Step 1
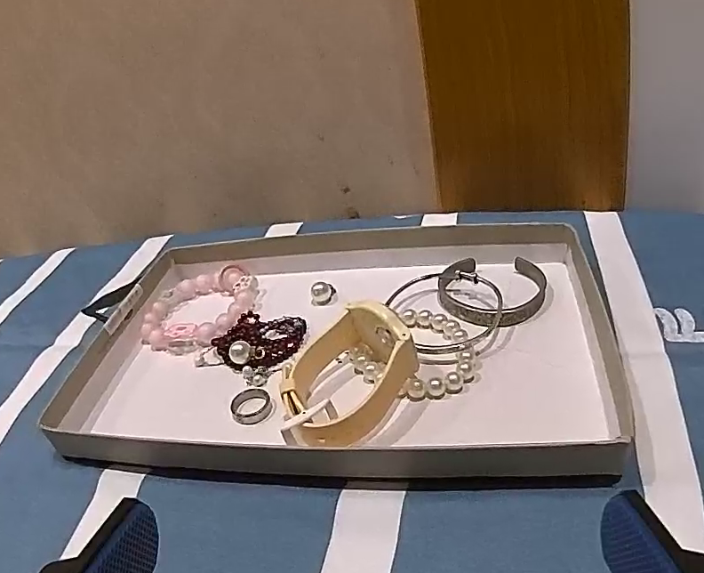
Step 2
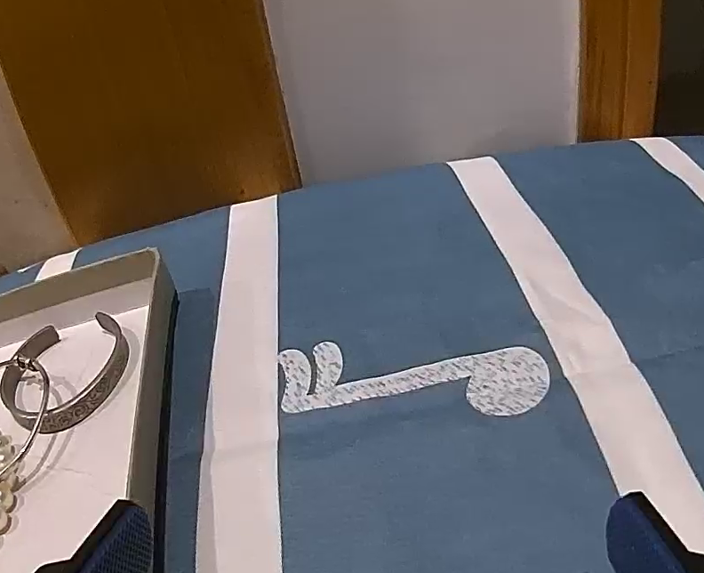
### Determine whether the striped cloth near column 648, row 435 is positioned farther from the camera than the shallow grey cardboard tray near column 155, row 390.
no

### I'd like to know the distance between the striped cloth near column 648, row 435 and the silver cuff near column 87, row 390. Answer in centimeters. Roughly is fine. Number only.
21

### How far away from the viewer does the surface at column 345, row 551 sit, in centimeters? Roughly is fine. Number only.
15

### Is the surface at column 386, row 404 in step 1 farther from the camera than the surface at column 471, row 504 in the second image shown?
yes

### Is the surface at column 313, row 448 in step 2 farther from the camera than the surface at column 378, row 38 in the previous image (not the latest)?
no

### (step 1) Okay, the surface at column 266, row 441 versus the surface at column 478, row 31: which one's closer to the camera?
surface at column 266, row 441

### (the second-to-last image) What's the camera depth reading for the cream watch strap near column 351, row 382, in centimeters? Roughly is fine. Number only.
29

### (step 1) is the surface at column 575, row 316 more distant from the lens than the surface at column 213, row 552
yes

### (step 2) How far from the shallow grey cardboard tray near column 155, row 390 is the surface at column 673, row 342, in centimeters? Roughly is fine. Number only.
20

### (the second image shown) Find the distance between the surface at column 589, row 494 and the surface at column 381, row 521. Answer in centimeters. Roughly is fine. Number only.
6

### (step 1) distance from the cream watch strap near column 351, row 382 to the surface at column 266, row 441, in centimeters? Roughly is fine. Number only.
6

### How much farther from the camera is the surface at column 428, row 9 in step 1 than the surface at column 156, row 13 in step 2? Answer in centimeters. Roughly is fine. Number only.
11

